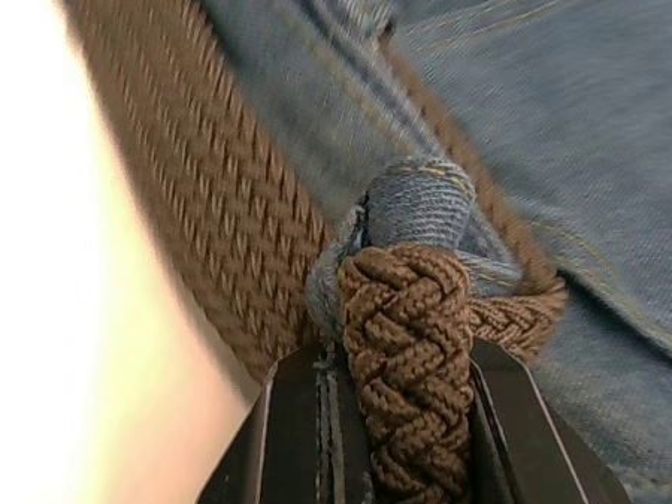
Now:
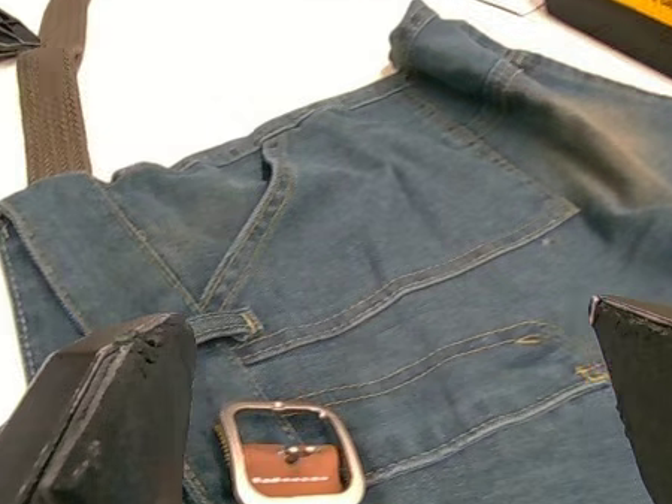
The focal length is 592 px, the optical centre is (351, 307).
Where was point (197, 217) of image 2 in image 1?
out of view
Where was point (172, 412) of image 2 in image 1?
on the gripper
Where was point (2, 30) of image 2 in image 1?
out of view
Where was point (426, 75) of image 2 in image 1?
out of view
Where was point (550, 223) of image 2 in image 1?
out of view
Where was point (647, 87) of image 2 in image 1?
out of view
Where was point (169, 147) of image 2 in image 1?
out of view
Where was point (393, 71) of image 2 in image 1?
out of view
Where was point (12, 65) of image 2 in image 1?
out of view
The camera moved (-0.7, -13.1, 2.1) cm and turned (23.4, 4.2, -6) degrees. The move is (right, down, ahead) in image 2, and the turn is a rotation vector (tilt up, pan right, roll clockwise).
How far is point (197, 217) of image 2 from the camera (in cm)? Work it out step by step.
Match in image 1: out of view, so can't triangulate
Estimated depth: about 28.2 cm
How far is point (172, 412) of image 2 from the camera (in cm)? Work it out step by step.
Match in image 1: it moves with the camera, so can't triangulate
Estimated depth: about 8.8 cm
